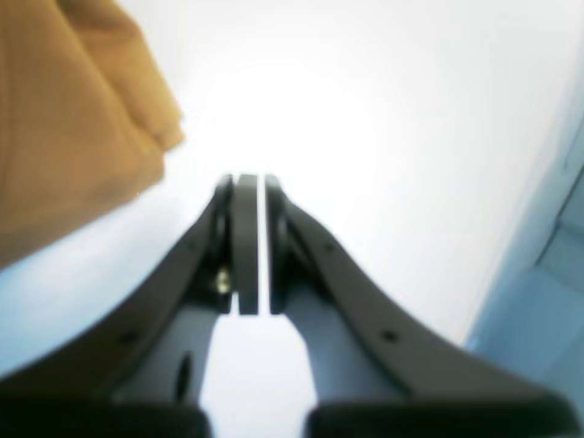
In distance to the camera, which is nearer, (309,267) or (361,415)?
(361,415)

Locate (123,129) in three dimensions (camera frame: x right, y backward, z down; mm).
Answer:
(-61, -114, -32)

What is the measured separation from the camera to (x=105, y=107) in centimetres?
10.5

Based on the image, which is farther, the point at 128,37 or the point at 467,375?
the point at 128,37

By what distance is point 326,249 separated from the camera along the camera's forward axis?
8.4cm

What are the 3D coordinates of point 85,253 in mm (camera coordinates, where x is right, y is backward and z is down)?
(-113, -172, 19)

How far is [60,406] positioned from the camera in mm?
35

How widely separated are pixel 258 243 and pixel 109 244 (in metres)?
0.12

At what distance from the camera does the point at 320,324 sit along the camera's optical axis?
0.08m

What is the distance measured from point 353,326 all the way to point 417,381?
0.01 m

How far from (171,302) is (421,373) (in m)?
0.04

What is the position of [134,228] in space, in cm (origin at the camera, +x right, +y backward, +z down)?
(-8.9, -17.8, 0.5)

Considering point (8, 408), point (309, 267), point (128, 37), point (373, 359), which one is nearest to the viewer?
point (8, 408)

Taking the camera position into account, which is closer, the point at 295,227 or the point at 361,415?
the point at 361,415

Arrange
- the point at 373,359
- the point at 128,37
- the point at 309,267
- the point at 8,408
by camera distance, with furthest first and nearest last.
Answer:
1. the point at 128,37
2. the point at 309,267
3. the point at 373,359
4. the point at 8,408

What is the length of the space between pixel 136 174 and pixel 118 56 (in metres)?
0.04

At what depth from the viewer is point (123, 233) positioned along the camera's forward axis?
0.18 meters

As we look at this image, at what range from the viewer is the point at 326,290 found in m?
0.07

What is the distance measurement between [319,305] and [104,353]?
45mm

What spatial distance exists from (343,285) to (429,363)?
0.88 inches

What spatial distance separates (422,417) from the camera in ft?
0.13

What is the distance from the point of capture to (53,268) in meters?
0.17

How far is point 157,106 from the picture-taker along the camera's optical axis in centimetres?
12.3
